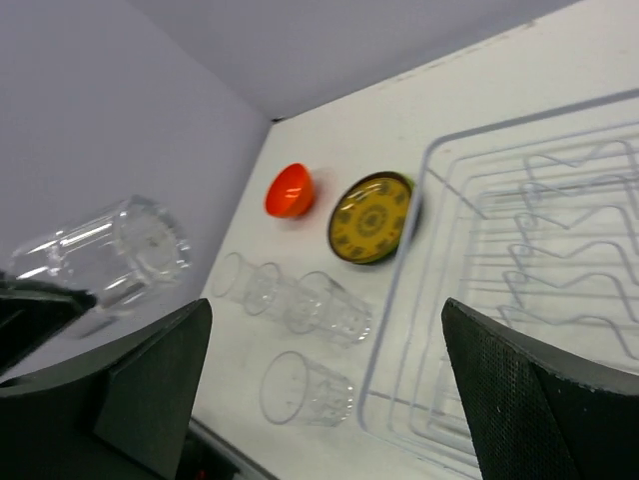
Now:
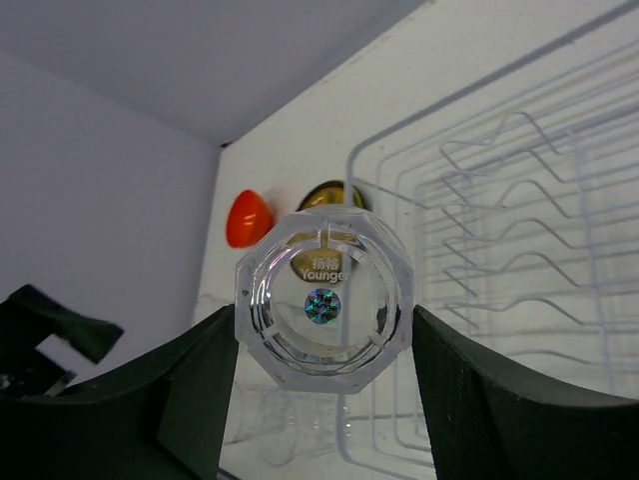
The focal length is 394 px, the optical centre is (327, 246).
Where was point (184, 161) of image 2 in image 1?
[234, 124]
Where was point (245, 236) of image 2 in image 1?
[284, 207]
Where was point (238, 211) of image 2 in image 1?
[282, 182]
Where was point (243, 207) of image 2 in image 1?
[288, 179]
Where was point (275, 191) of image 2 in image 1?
[323, 172]
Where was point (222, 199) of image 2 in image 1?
[263, 169]
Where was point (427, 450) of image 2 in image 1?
on the gripper
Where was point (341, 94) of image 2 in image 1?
[416, 93]
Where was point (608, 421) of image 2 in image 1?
on the gripper
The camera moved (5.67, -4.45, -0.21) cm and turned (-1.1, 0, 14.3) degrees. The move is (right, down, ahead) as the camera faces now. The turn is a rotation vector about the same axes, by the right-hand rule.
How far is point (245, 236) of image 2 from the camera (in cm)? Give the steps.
Same point in image 1: (284, 207)
Lens distortion: small
Corrected for the turn = (284, 207) rotated by (1.1, 0, -14.3) degrees = (275, 211)
Parallax in x = 275 − 245 = 30 px
Pixels from centre = 275 − 327 = -52 px
Depth = (focal length × move right − pixels from centre × move ahead) / parallax = (394 × 5.67 − (-52) × (-0.21)) / 30 = (2233.98 − 10.92) / 30 = 2223.06 / 30 = 74.1 cm
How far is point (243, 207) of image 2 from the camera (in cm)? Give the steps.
Same point in image 1: (288, 179)
Lens distortion: small
Corrected for the turn = (288, 179) rotated by (1.1, 0, -14.3) degrees = (272, 183)
Parallax in x = 272 − 243 = 29 px
Pixels from centre = 272 − 327 = -55 px
Depth = (focal length × move right − pixels from centre × move ahead) / parallax = (394 × 5.67 − (-55) × (-0.21)) / 29 = (2233.98 − 11.55) / 29 = 2222.43 / 29 = 76.6 cm
